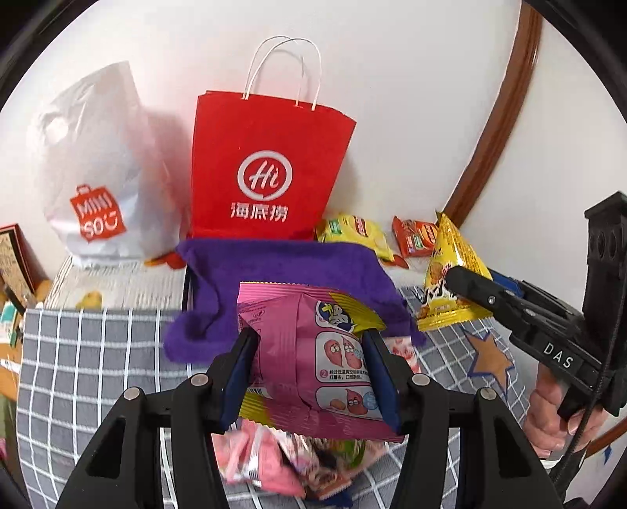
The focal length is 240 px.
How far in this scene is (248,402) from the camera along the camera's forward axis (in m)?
0.100

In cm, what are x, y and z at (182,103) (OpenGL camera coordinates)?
(-21.4, 28.4, -28.8)

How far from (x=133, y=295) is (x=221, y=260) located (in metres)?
0.161

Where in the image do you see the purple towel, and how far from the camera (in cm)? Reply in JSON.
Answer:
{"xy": [282, 274], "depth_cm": 41.0}

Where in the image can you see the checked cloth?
(78, 352)

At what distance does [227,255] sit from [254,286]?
291 mm

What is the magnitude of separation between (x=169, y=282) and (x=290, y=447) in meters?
0.300

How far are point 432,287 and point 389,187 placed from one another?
1.518ft

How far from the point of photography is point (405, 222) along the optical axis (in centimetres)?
60.1

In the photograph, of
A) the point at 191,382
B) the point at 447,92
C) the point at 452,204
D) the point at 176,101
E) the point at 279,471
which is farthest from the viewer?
the point at 452,204

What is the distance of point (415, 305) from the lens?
0.437 m

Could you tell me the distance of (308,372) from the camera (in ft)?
0.290

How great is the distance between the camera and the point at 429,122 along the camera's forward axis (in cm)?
43.2

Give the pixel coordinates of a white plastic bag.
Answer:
(98, 172)

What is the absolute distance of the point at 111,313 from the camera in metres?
0.245

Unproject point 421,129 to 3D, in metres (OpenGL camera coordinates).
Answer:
(0.262, 0.333, -0.442)

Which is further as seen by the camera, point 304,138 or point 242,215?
point 242,215

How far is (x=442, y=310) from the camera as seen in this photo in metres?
0.155

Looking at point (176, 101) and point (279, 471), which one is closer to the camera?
point (279, 471)

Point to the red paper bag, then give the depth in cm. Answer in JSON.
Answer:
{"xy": [266, 168], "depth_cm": 33.3}

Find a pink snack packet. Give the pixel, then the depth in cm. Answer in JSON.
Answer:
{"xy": [313, 352], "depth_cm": 9.1}

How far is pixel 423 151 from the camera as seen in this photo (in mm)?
491
